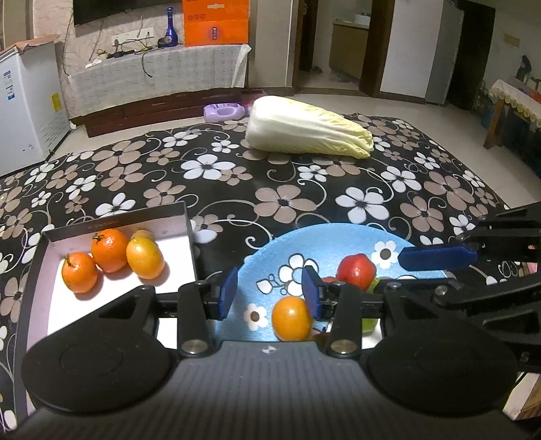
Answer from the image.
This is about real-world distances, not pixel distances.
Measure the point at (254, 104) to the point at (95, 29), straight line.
Roughly 78.3 inches.
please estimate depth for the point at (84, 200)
Roughly 11.5 inches.
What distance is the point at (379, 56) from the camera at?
Roughly 81.5 inches.
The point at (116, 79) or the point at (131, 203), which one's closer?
The point at (131, 203).
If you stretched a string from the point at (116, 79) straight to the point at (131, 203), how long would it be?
Roughly 59.1 inches.
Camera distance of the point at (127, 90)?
Roughly 51.9 inches.
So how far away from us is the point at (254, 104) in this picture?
Roughly 14.0 inches.
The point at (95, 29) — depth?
Roughly 46.7 inches.
